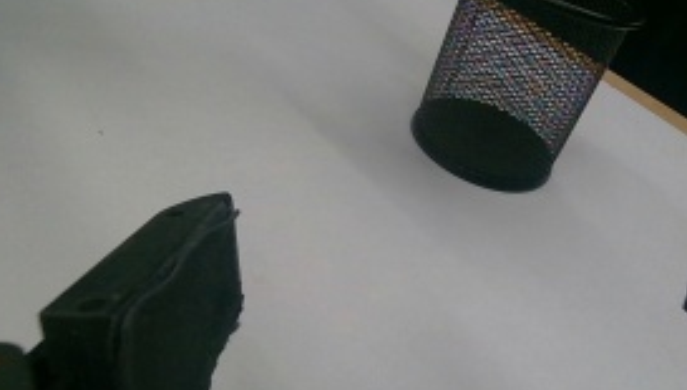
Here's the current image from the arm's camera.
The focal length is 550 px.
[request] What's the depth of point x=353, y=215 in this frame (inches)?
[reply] 9.2
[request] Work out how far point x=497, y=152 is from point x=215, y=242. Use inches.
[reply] 8.1
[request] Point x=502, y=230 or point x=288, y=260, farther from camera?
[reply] point x=502, y=230
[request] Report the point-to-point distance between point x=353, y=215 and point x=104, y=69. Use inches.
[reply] 5.6
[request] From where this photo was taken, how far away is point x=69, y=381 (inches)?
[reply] 2.5
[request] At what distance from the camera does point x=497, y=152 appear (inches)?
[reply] 10.4
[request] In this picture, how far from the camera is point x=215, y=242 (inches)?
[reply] 3.3
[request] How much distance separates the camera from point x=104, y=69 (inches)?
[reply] 10.9
